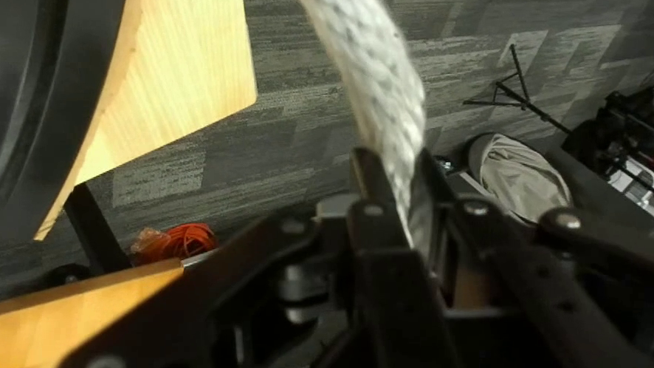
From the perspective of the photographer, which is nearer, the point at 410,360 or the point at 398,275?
the point at 410,360

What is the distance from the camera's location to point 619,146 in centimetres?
332.5

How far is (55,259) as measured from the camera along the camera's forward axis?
5.105ft

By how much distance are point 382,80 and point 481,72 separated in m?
2.268

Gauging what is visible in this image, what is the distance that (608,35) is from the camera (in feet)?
9.070

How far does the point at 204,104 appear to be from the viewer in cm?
41.9

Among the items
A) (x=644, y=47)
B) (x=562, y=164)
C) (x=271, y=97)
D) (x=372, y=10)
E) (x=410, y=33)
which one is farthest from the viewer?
(x=644, y=47)

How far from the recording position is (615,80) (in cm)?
320.7

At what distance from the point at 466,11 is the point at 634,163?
1996 mm

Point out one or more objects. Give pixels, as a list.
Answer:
- rope [350,15]

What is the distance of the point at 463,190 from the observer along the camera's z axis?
2349 mm

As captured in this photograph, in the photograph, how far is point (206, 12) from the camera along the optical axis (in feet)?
1.208

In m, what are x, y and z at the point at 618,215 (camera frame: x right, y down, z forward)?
(1.407, 0.150, 2.656)

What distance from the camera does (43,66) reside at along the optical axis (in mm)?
253

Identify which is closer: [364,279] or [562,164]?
[364,279]

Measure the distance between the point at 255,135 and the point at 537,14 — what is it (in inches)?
52.49

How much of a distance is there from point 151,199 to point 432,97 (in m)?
1.163

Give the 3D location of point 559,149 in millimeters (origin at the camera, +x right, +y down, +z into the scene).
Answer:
(1326, -198, 3120)
